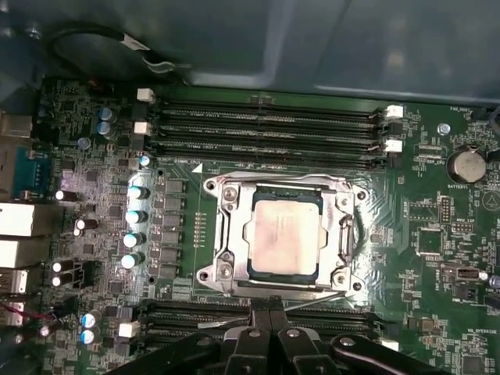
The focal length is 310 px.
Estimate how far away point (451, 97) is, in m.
0.19
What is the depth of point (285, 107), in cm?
19.3
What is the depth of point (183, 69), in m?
0.18
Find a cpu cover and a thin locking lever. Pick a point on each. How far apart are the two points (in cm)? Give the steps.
Cpu cover: at (338, 223), depth ≈ 18.7 cm
Thin locking lever: at (312, 301), depth ≈ 18.7 cm
Offset in the image plane ≈ 5.0 cm
Depth offset = 18.7 − 18.7 = 0.0 cm
Straight-line distance = √(offset in the image plane² + depth offset²) = √(5.0² + 0.0²) = 5.0 cm
